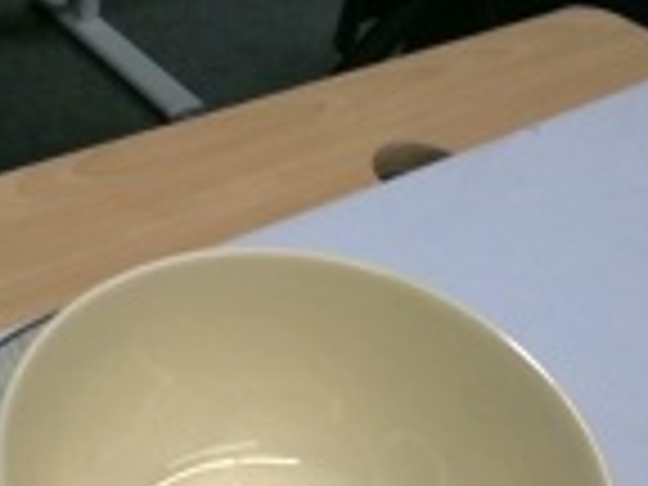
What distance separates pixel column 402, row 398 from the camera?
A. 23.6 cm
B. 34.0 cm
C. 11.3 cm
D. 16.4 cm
A.
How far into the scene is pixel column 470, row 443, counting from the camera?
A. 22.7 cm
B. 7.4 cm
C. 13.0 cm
A.
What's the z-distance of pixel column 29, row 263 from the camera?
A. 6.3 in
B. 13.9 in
B.
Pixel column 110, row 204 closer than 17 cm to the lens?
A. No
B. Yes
A.
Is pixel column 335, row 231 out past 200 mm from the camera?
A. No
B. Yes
B.
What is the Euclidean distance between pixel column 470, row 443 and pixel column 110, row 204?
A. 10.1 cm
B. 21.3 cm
B.
